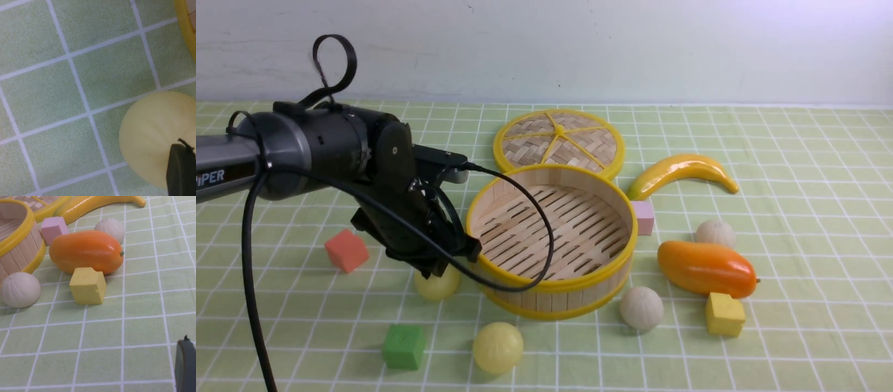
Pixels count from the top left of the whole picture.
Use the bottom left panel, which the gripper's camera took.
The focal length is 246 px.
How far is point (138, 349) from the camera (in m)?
0.250
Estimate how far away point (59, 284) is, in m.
0.354
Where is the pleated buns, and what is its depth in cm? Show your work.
Position in the image: (20, 289)
Edges: (20, 272), (20, 308)
Apparent size = 308 − 272 = 36 px
Real size ≈ 4.8 cm
Depth = focal length × real size / apparent size = 246 × 4.8 / 36 = 32.8 cm
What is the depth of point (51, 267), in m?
0.388
